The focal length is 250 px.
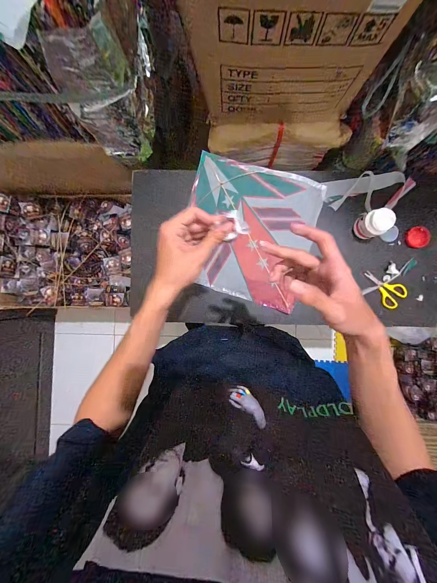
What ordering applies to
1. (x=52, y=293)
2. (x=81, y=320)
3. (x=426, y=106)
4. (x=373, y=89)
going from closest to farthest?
(x=426, y=106) → (x=373, y=89) → (x=52, y=293) → (x=81, y=320)

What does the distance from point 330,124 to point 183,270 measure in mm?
700

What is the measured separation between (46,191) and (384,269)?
110.1cm

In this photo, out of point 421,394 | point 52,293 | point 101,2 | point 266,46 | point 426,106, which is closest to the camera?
point 101,2

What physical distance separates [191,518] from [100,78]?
0.676 metres

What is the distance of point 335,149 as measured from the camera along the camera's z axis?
81.3 centimetres

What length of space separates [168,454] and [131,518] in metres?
0.058

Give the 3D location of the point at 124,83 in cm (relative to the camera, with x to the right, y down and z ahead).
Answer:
(-19.3, -42.8, 52.0)

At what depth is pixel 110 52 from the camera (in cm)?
43.5

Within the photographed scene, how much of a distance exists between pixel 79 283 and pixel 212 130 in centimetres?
70.2

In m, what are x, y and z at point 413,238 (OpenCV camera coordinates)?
(0.498, -0.136, 0.645)

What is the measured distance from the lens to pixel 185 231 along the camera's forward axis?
1.085ft

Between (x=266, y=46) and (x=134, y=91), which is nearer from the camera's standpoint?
(x=266, y=46)

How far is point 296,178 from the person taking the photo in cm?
64.6

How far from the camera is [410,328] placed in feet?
4.023

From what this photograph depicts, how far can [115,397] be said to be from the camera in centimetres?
33.7

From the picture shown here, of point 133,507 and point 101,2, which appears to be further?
point 101,2

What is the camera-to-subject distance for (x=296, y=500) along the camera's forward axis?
0.204 metres

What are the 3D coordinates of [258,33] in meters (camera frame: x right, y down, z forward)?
(0.074, -0.481, 0.469)

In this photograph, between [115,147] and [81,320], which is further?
[81,320]

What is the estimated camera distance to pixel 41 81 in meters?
0.490

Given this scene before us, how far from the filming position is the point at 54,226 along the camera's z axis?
92.8 cm
